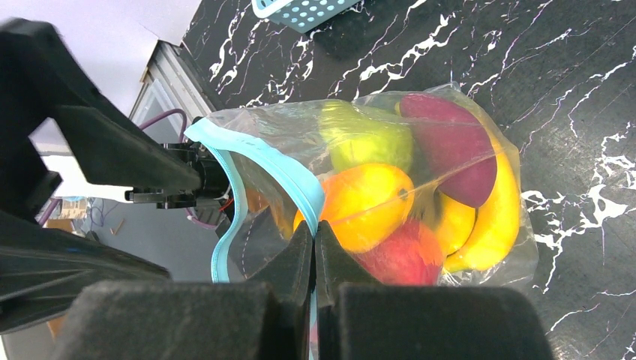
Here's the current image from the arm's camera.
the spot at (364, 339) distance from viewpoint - 3.1 centimetres
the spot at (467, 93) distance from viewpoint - 32.2 centimetres
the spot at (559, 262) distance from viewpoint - 27.9 centimetres
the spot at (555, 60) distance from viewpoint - 28.2 centimetres
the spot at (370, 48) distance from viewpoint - 38.1 centimetres
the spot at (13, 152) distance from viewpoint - 16.5 centimetres
